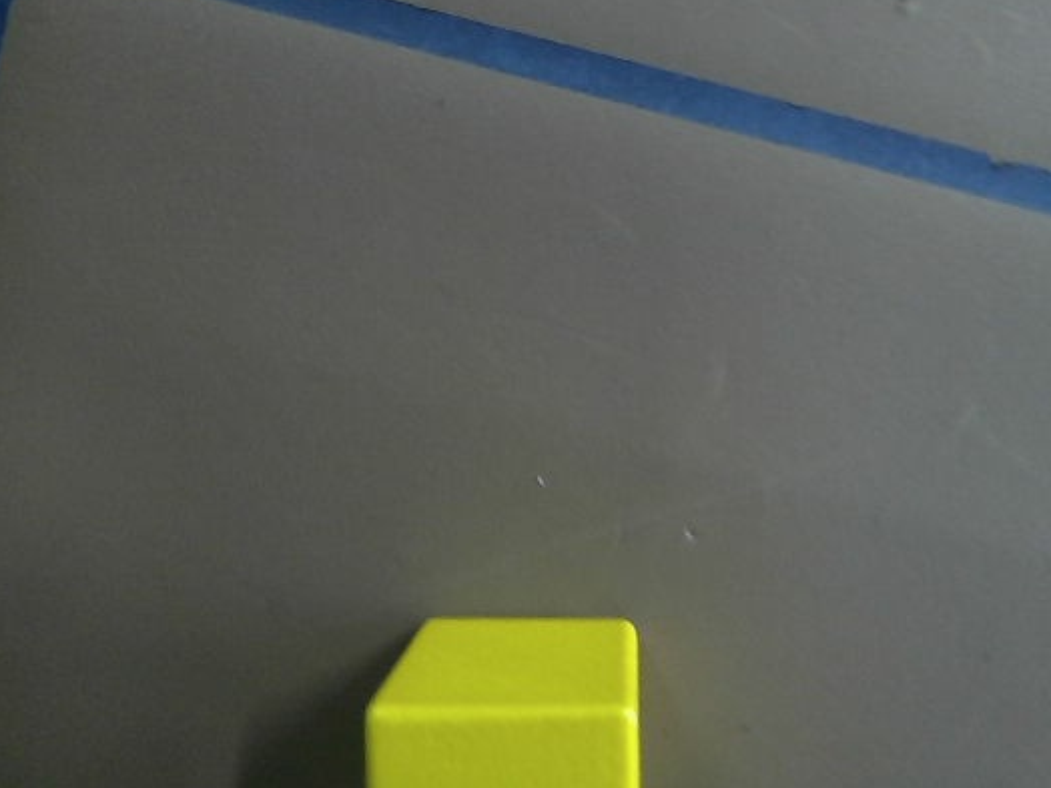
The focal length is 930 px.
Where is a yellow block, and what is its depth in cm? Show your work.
Location: (502, 712)
Edges: (368, 712), (636, 712)
Size in the image = 636 − 368 = 268 px
Real size ≈ 4.8 cm
Distance = focal length × real size ÷ size in the image = 930 × 4.8 ÷ 268 = 16.7 cm
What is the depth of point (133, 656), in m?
0.218
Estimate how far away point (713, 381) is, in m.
0.215
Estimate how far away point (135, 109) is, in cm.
21.7
